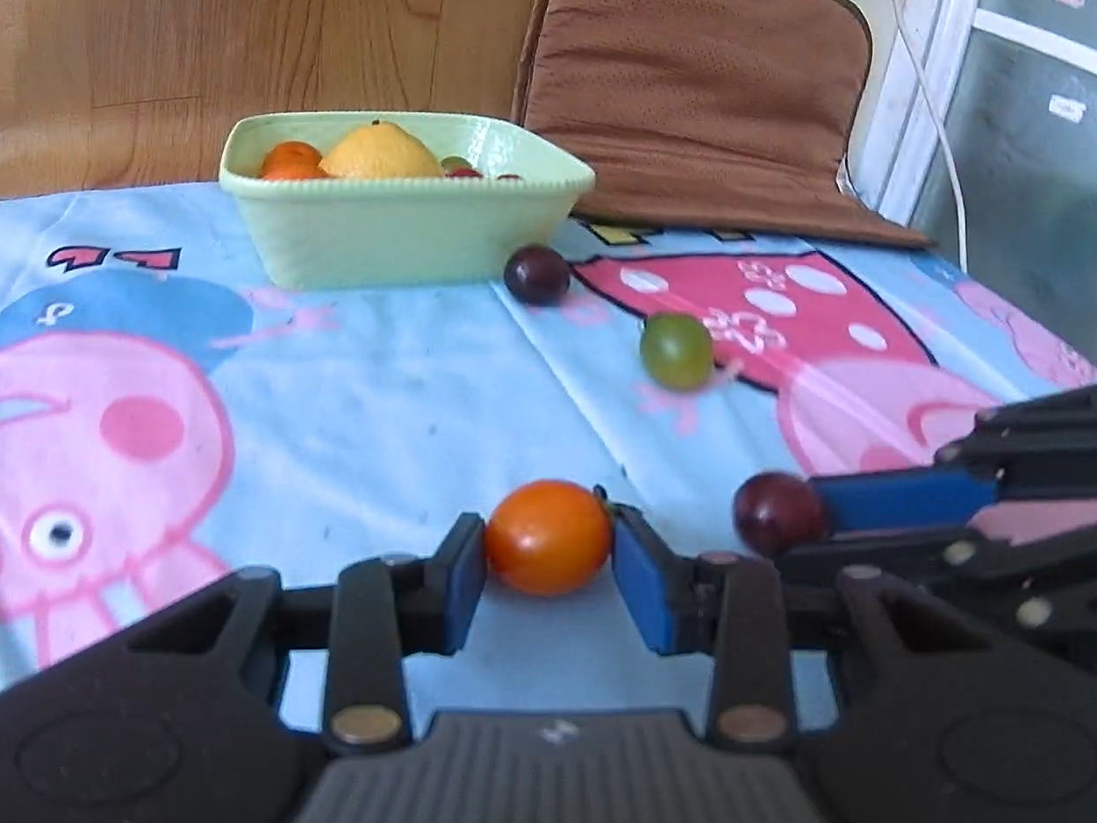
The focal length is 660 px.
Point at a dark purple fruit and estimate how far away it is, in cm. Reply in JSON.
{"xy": [534, 275], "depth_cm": 27.6}
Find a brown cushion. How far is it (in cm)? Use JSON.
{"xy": [706, 76], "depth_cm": 51.3}
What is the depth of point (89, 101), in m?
0.35
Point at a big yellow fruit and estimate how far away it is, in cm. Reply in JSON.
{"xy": [374, 152], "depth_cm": 26.9}
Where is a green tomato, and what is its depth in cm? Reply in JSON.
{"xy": [676, 346], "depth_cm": 23.8}
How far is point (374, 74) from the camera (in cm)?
43.5
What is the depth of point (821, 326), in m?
0.32
